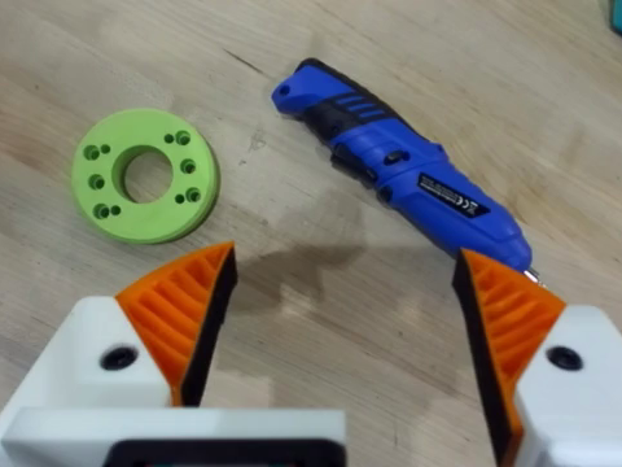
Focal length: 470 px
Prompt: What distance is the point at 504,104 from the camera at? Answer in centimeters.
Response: About 34.5 cm.

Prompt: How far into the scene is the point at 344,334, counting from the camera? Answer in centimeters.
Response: About 33.1 cm.

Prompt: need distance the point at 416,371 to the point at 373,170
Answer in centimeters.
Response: About 14.6 cm.

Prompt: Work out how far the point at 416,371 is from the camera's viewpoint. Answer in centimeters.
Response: About 33.2 cm.

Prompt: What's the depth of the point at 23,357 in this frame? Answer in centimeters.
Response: About 32.0 cm.

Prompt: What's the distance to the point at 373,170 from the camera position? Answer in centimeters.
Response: About 29.9 cm.

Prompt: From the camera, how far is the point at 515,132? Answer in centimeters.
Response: About 34.4 cm.

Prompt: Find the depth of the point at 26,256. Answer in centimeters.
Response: About 32.5 cm.

